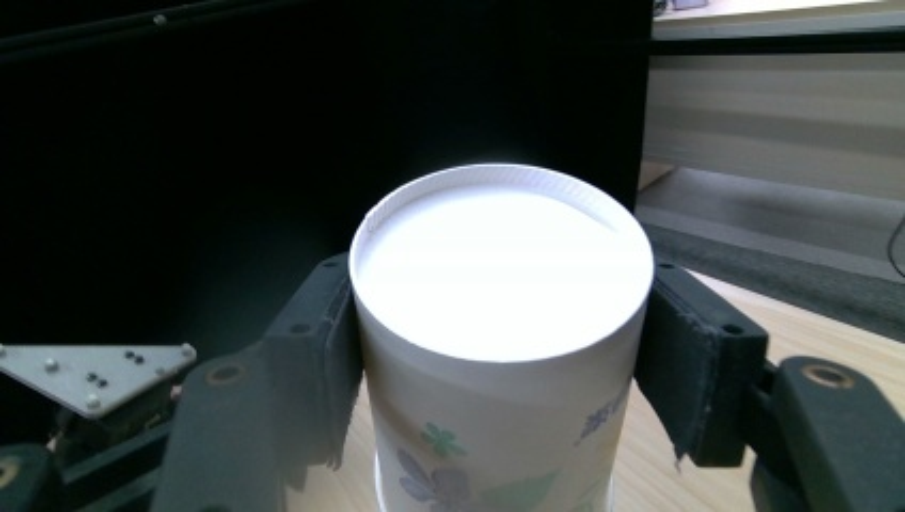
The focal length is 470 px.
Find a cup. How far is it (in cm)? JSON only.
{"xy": [496, 353], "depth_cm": 6.9}
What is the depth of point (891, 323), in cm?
127.6
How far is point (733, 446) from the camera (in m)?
0.076
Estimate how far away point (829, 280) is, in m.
1.460
